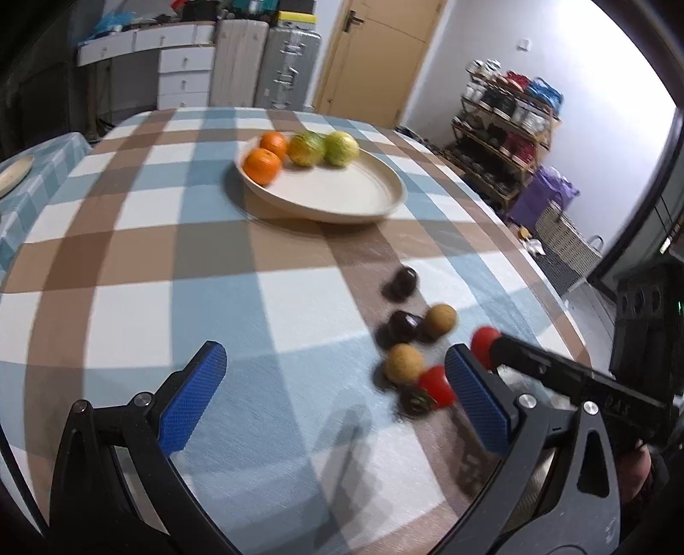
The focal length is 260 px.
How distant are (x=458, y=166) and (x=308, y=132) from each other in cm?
162.5

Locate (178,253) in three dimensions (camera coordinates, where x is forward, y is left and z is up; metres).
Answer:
(0.181, 0.124, 0.011)

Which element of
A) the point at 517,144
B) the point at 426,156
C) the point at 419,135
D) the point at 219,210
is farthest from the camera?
the point at 419,135

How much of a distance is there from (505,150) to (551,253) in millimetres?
767

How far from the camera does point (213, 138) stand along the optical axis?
1.106 ft

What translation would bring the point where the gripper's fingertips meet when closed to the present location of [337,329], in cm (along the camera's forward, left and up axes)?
(4.6, -0.2, -0.8)

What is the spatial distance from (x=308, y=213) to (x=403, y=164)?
0.297 meters

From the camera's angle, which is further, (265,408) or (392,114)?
(392,114)

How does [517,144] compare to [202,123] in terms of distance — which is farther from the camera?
[517,144]

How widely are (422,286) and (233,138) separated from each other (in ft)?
1.124

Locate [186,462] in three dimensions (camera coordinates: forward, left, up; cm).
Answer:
(9.1, 7.7, -10.1)

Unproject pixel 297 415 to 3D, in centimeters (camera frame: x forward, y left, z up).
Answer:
(13.0, 2.1, -8.3)

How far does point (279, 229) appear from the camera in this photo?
0.757ft

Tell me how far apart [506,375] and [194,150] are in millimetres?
445

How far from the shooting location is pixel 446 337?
195 mm

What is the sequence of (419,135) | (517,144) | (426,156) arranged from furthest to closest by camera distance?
(419,135)
(517,144)
(426,156)

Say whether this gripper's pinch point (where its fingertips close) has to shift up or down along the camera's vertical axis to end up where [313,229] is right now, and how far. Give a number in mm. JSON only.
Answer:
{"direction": "up", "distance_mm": 70}

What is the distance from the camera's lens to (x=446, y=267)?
0.856ft

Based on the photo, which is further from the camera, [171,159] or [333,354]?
[171,159]

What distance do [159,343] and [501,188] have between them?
1.725 meters

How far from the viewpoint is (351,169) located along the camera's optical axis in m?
0.348

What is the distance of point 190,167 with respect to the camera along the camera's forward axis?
267mm

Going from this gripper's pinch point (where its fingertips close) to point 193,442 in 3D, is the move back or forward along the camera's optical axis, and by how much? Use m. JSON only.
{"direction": "back", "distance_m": 0.030}

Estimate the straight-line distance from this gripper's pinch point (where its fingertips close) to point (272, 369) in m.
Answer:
0.048

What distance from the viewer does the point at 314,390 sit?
0.143 metres

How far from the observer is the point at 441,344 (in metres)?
0.190

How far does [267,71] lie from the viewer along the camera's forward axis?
1.271 meters
